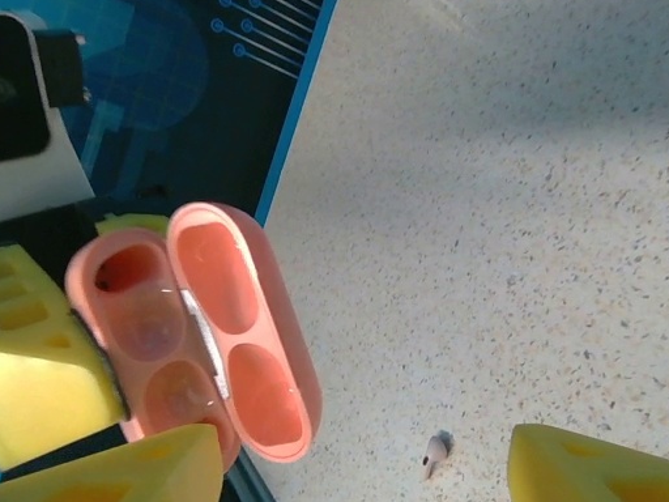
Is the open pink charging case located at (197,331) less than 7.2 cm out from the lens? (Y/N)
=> N.
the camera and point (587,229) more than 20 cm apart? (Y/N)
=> Y.
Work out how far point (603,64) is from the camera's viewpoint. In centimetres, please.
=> 31.4 cm.
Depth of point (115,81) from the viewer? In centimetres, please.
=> 68.6 cm.
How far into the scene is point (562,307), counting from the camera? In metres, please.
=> 0.295 m.
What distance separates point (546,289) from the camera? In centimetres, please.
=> 30.7 cm.
